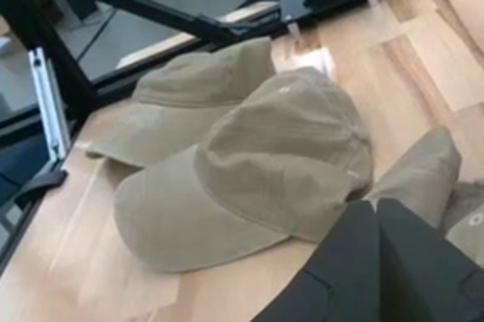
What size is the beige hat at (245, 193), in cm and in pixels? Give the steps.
True size ≈ 20.2 cm
Opposite edges: (147, 263), (358, 114)
Size in the image = √((358 - 147)² + (263 - 114)²) = 258 px
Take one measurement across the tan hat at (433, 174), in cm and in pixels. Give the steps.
True size ≈ 3.8 cm
Opposite edges: (398, 160), (454, 183)
Size in the image = √((454 - 398)² + (183 - 160)²) = 61 px
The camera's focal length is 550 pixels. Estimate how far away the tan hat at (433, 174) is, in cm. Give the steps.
Distance from the camera = focal length · true size / size in the image = 550 · 3.8 / 61 = 34.3 cm
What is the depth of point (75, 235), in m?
0.504
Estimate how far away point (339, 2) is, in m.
0.694
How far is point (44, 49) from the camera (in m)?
0.698
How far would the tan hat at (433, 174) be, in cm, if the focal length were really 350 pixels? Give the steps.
Distance from the camera = focal length · true size / size in the image = 350 · 3.8 / 61 = 21.8 cm
